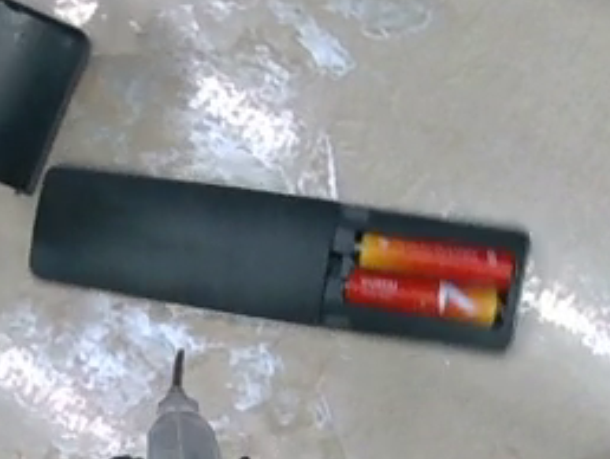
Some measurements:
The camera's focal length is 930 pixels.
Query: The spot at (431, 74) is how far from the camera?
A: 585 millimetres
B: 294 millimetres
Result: B
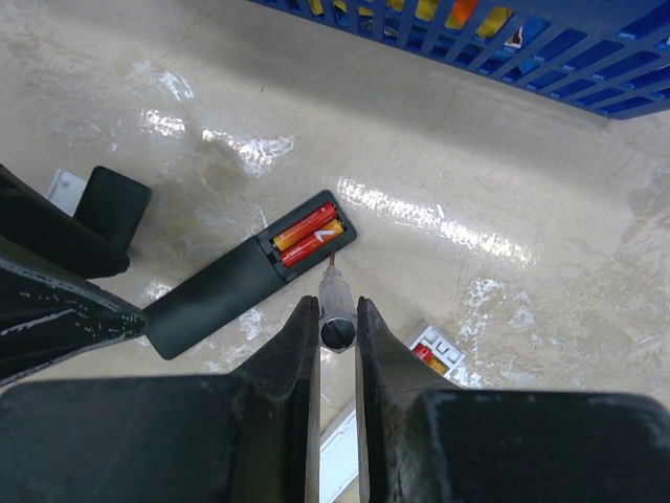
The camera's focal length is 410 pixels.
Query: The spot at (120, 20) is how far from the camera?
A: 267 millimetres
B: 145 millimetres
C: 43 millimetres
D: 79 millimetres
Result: A
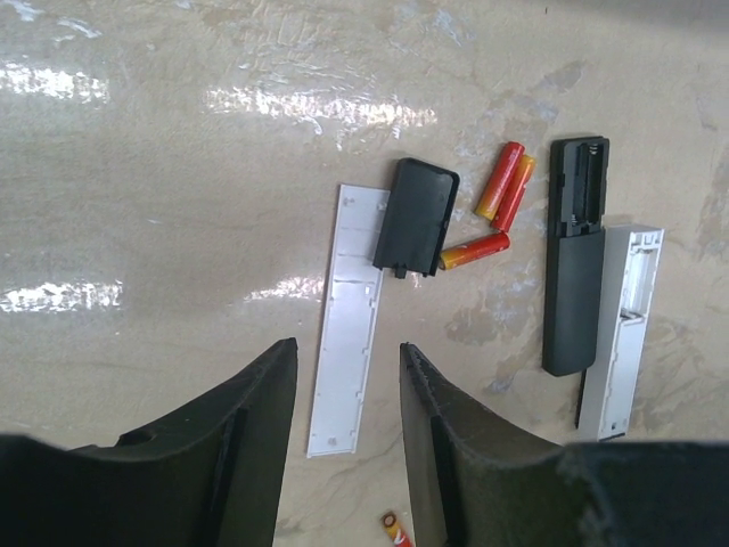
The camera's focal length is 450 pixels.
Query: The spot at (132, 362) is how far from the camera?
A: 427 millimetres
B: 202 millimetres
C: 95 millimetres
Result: B
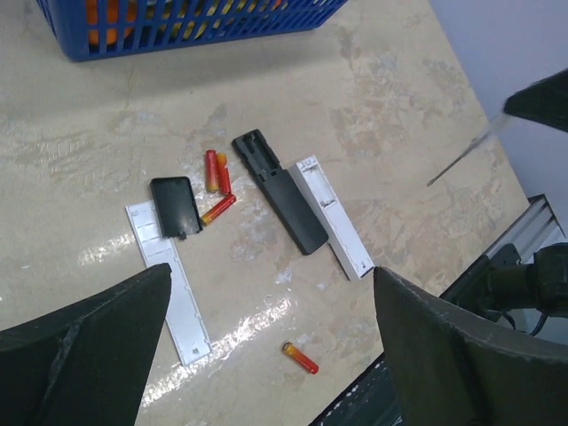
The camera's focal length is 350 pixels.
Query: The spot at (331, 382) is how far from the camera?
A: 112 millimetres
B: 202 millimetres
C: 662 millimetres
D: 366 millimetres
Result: D
